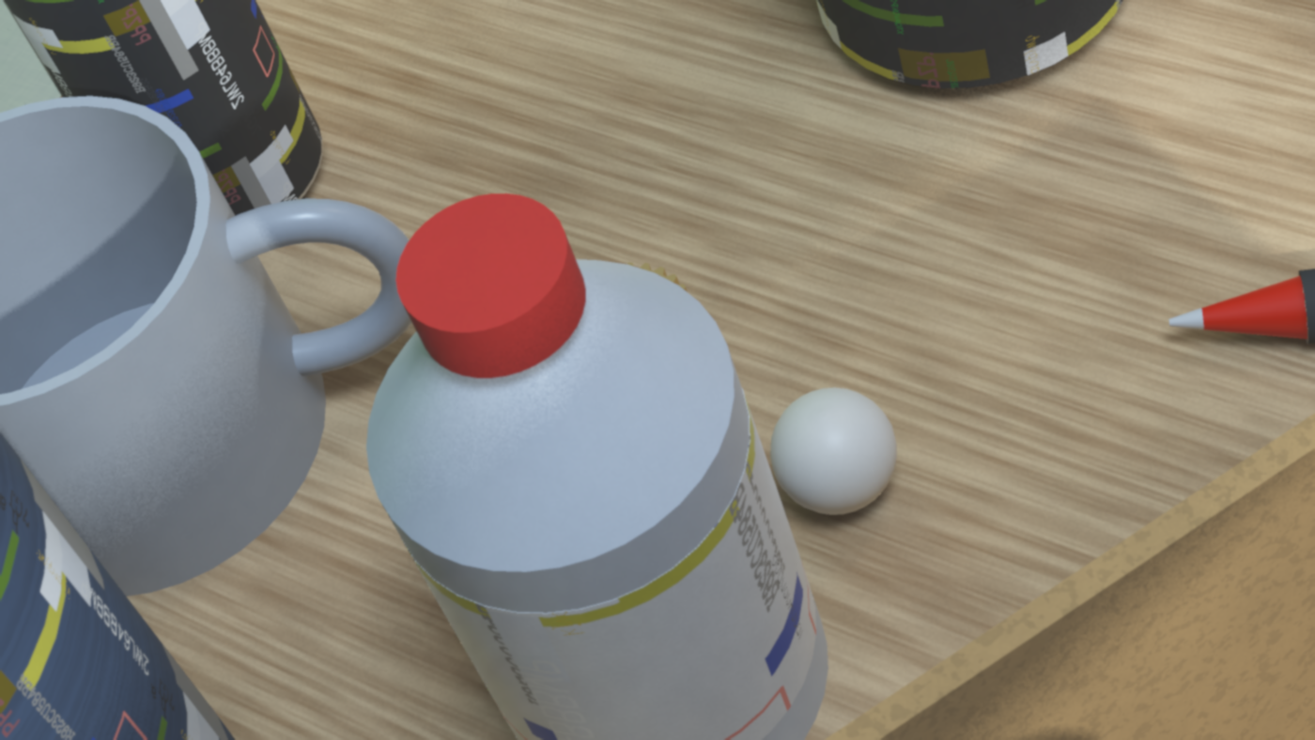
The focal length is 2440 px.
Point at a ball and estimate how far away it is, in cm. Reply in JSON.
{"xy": [833, 451], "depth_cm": 51.6}
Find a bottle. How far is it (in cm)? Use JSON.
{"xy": [590, 491], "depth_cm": 42.1}
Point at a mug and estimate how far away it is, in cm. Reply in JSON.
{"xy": [194, 369], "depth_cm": 52.9}
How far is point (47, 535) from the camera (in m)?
0.405
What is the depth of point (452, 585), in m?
0.440
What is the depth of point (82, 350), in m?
0.612
